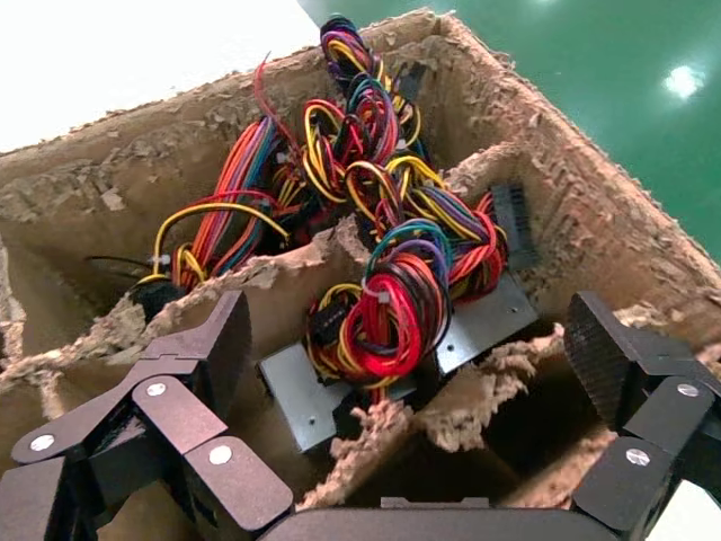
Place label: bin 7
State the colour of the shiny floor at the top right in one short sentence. The floor is green.
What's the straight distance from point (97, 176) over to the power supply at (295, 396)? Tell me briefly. Roughly 161 millimeters.
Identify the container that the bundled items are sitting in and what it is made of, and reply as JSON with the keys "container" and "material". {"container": "box with dividers", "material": "cardboard"}
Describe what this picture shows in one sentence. A robot gripper is held over a worn cardboard box with torn dividers, which contains bundles of multicoloured wires and grey metal units.
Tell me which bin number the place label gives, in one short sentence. The place label gives bin 7.
